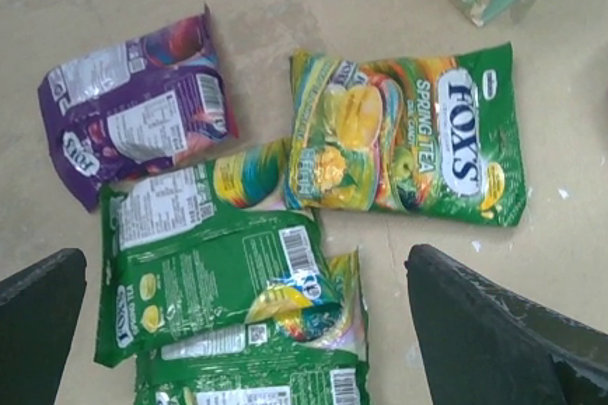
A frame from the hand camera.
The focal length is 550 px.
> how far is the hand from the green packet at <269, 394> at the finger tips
about 21.7 cm
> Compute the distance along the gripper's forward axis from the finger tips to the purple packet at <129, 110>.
about 23.9 cm
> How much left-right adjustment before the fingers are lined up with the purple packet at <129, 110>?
10.3 cm to the left
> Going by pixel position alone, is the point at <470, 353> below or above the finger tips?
below
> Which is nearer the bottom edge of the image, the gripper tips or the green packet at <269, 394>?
the green packet at <269, 394>
